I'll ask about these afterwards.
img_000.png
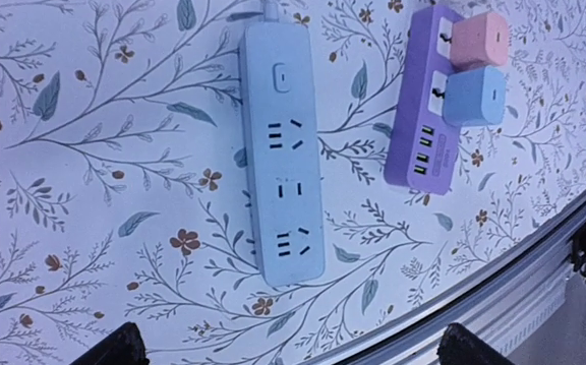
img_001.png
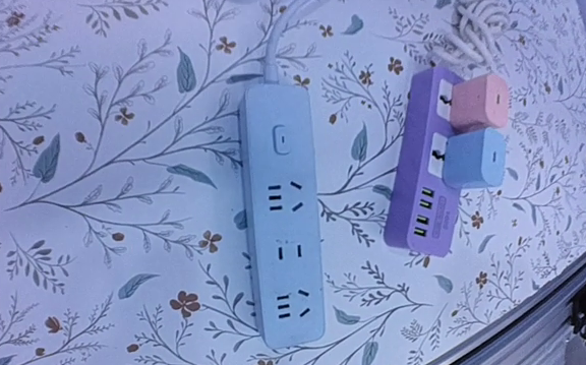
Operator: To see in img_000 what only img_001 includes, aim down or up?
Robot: Up
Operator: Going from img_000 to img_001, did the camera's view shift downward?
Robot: No
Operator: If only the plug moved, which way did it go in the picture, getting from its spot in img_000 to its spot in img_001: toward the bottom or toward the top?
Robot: Toward the bottom
